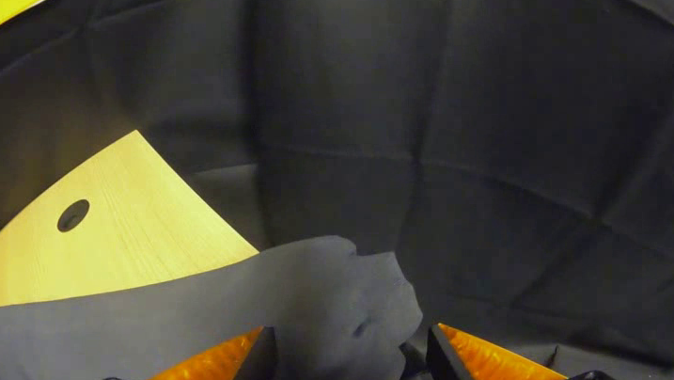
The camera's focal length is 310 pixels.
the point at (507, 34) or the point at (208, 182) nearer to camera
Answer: Of the point at (208, 182) and the point at (507, 34), the one nearer the lens is the point at (507, 34).
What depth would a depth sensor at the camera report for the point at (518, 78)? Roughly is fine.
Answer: From the lens, the point at (518, 78) is about 306 mm away.
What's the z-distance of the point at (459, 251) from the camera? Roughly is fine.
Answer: Along the camera's viewing axis, the point at (459, 251) is 482 mm out.
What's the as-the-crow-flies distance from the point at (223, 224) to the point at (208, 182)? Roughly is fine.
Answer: The straight-line distance between the point at (223, 224) and the point at (208, 182) is 291 mm.
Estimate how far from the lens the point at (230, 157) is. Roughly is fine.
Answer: The point at (230, 157) appears at a camera distance of 505 mm.
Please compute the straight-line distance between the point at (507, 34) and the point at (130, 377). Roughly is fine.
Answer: As the crow flies, the point at (507, 34) to the point at (130, 377) is 520 mm.
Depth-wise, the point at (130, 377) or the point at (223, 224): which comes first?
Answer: Measured from the camera, the closer of the point at (130, 377) and the point at (223, 224) is the point at (130, 377).
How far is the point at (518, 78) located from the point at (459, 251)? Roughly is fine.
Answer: Straight-line distance, the point at (518, 78) to the point at (459, 251): 333 mm.
